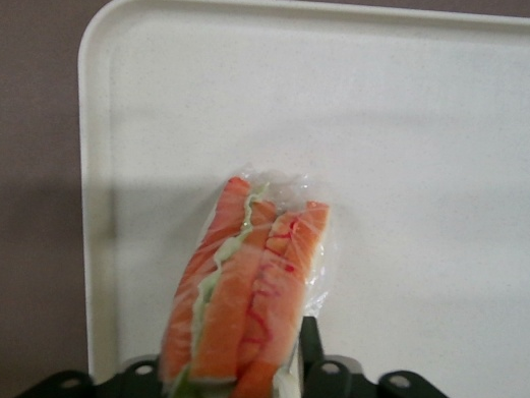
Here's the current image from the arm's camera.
**in the cam frame, jaws up or down toward the sandwich at 251,288**
Up.

